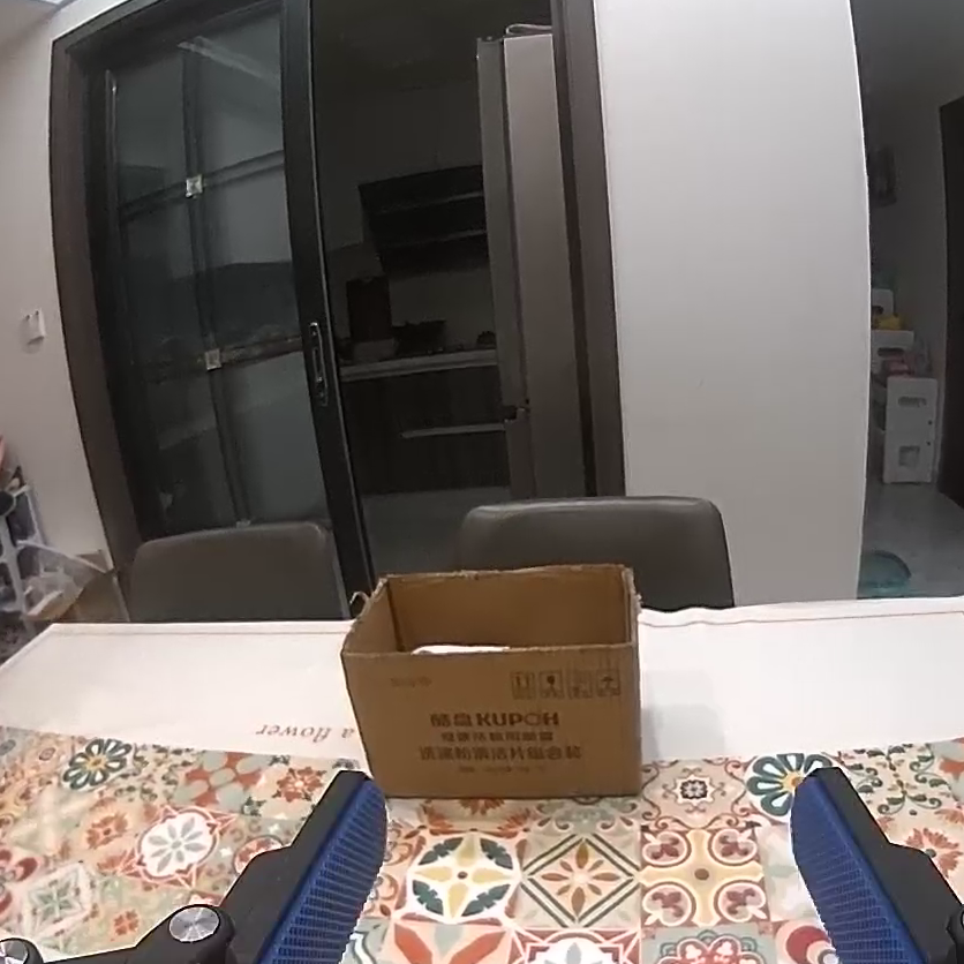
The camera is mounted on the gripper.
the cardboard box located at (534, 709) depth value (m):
0.535
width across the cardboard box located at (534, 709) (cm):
22.6
